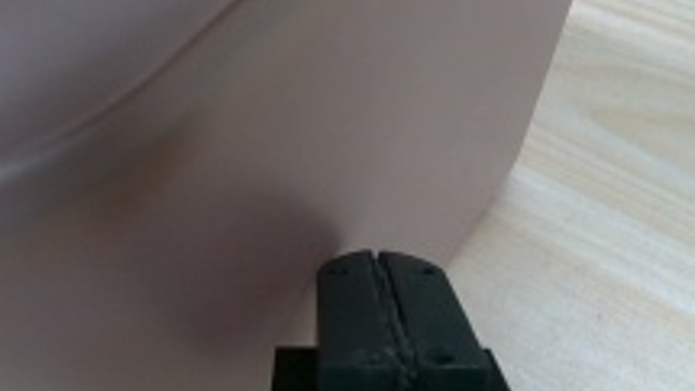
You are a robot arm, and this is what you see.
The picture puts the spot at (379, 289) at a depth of 9.5 centimeters.
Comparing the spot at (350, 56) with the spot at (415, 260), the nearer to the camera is the spot at (350, 56).
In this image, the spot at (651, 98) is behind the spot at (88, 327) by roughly 15.5 centimeters.
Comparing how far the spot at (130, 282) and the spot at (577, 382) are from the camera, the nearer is the spot at (130, 282).
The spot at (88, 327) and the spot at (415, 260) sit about 5.3 centimeters from each other.
